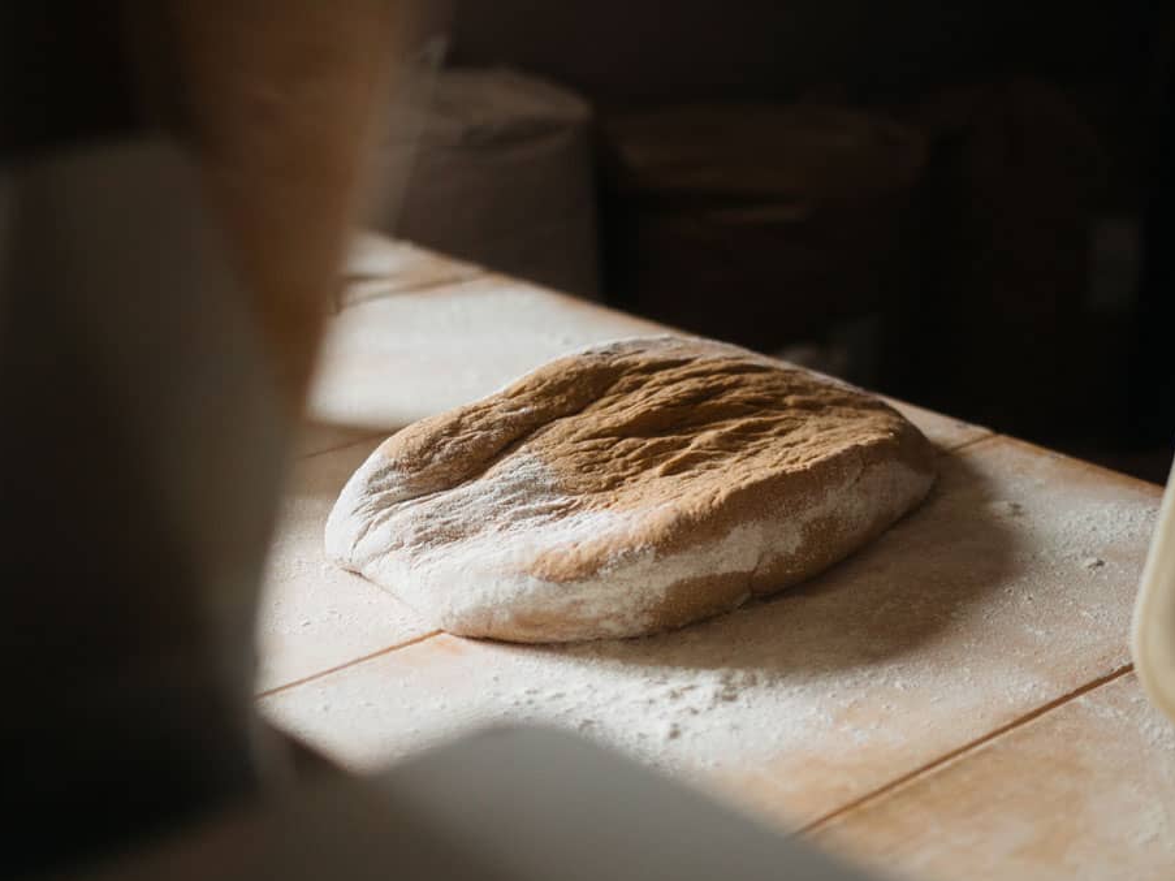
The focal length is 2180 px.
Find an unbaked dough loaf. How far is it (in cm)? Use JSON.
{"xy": [625, 492], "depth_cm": 121.1}
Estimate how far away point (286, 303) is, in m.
0.738
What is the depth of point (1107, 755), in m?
1.053
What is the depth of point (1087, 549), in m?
1.245
